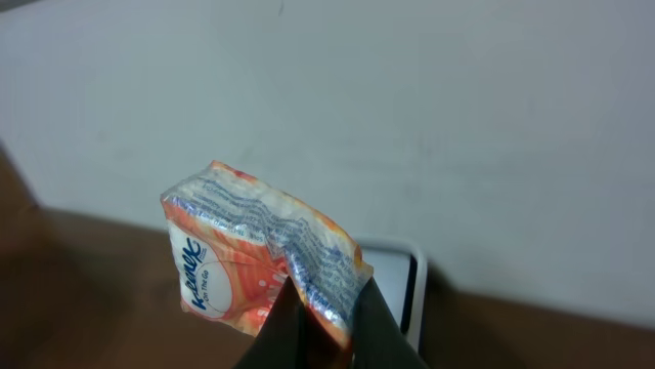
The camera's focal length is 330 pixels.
Please estimate how far the scanner @ [406, 287] lies from the point at [255, 263]. [inches] Answer in JSON. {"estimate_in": 7.8}
How far is the scanner @ [406, 287] from where the picture was taken in inches? Answer in JSON. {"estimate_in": 10.4}
Given the point at [637, 176] and the point at [161, 100], return the one farther from the camera. Answer in JSON. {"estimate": "point at [161, 100]"}
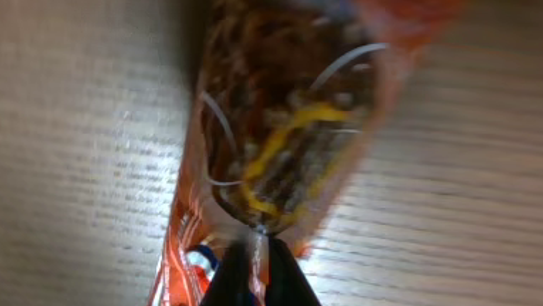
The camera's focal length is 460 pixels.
Please estimate how far the point at [361, 282] lies from the wrapper @ [292, 103]. [inches] Answer in JSON. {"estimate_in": 2.5}
How far is the wrapper @ [292, 103] from where the picture was taken in inches? Answer in JSON. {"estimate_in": 3.9}
Given the point at [319, 63] and the point at [64, 190], return the one farther from the camera. Answer in JSON. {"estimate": "point at [64, 190]"}
